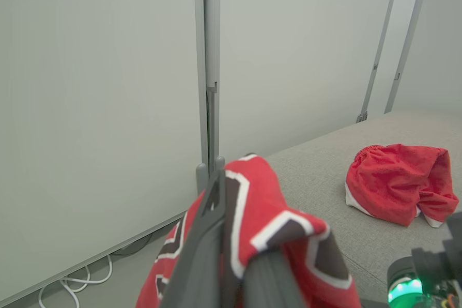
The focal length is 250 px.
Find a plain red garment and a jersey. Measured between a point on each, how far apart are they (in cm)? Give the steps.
Plain red garment: at (397, 180), depth: about 40.8 cm
Jersey: at (268, 229), depth: about 6.6 cm
Offset across the image: about 25.5 cm
Depth offset = 40.8 - 6.6 = 34.2 cm
Distance = sqrt(offset across the image^2 + depth offset^2) = sqrt(25.5^2 + 34.2^2) = 42.7 cm
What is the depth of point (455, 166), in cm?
58.8
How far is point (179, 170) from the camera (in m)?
0.797
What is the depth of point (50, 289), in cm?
69.0
